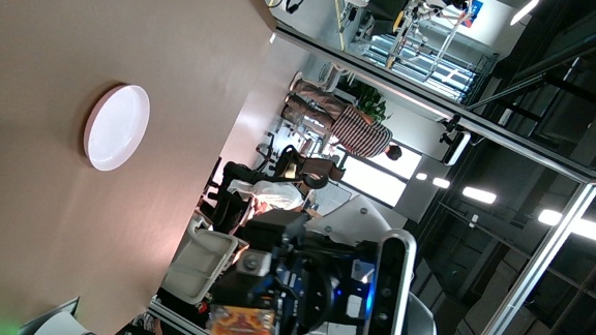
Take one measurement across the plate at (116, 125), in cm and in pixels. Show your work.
Actual size ≈ 18.5 cm
Edge pixels: (97, 167), (135, 85)
Size in pixels = sqrt((135 - 97)^2 + (167 - 85)^2) = 90 px
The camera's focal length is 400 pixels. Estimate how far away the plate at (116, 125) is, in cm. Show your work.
Distance from the camera = focal length * actual size / size in pixels = 400 * 18.5 / 90 = 82.2 cm
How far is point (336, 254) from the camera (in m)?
0.331
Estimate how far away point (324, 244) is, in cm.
34.1
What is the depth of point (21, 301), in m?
0.813
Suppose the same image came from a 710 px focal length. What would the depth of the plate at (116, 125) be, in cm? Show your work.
Distance from the camera = focal length * actual size / size in pixels = 710 * 18.5 / 90 = 145.9 cm
